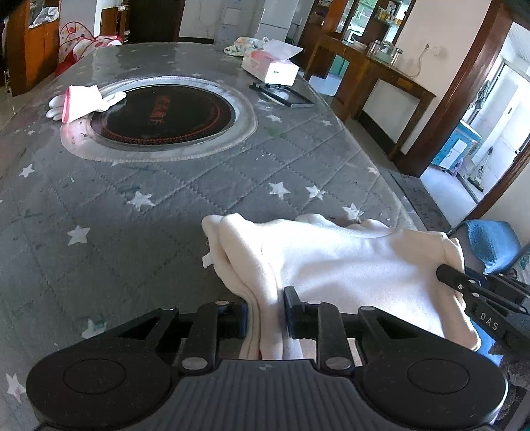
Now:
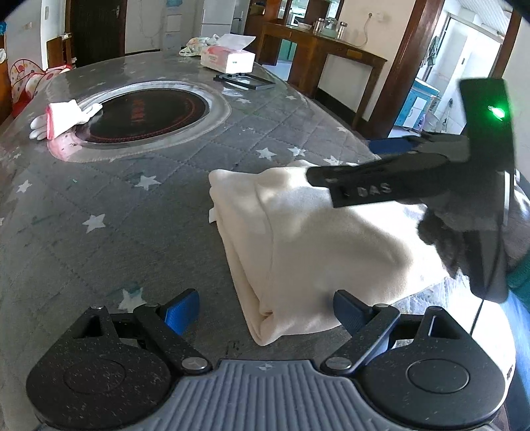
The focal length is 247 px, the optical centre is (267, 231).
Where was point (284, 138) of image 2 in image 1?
[306, 173]
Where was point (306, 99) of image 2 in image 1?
[344, 127]
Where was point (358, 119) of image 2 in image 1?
[396, 151]
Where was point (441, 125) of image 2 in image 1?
[477, 172]
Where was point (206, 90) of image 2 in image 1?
[238, 98]
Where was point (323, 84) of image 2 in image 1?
[368, 107]
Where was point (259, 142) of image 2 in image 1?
[276, 173]
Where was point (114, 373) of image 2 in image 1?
on the gripper
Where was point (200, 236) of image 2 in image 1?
[179, 280]
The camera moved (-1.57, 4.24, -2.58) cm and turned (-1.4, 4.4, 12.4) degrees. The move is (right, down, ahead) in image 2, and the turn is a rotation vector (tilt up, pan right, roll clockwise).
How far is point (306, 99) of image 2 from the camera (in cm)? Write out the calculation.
Match in image 1: (344, 127)
Lens distortion: too large to triangulate
Depth ≈ 45.7 cm
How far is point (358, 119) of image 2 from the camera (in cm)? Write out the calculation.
Match in image 1: (396, 151)
Lens distortion: too large to triangulate
Depth ≈ 195.5 cm
